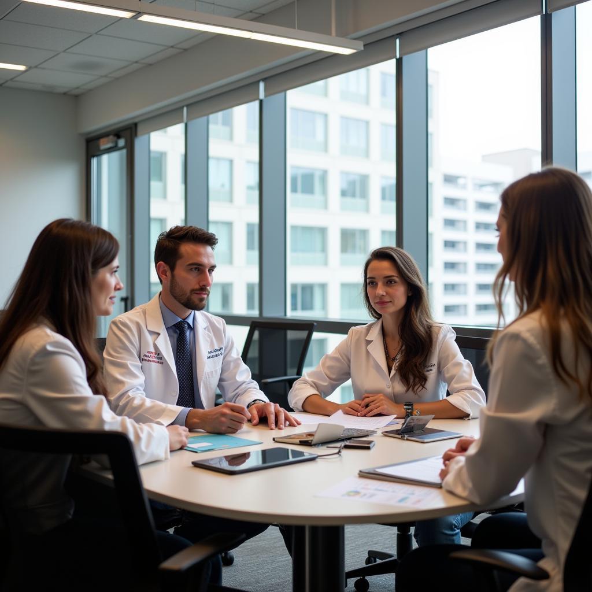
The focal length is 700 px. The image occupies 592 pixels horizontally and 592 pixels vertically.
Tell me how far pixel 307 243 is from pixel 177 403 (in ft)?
31.9

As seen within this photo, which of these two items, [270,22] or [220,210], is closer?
[270,22]

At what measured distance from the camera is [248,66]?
4.96 metres

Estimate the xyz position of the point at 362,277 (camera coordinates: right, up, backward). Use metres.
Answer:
(0.28, 0.08, -2.90)

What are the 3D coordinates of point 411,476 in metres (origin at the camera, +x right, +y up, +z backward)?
(0.26, -0.41, -1.57)

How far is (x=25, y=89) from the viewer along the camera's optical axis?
22.7 ft

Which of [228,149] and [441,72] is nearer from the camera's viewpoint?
[441,72]

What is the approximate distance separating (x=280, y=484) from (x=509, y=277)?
0.67 meters

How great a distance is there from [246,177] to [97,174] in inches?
149

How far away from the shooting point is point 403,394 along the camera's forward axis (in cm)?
254

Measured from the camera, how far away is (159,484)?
5.06 feet

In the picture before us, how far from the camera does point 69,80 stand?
654 centimetres

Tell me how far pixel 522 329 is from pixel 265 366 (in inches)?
105

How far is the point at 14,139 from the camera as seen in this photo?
6.88m

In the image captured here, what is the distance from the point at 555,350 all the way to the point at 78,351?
111 cm

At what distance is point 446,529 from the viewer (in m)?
2.16

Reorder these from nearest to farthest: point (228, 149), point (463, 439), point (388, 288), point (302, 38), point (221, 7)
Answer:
point (463, 439) < point (388, 288) < point (302, 38) < point (221, 7) < point (228, 149)

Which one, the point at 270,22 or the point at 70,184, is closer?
the point at 270,22

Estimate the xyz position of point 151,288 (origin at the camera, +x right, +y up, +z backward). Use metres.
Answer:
(-1.42, 0.07, -6.88)

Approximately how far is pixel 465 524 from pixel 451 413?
355 millimetres

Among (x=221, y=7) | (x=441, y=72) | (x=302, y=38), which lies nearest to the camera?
(x=302, y=38)

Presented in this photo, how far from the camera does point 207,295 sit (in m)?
2.50

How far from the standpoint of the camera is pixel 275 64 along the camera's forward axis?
4.81m
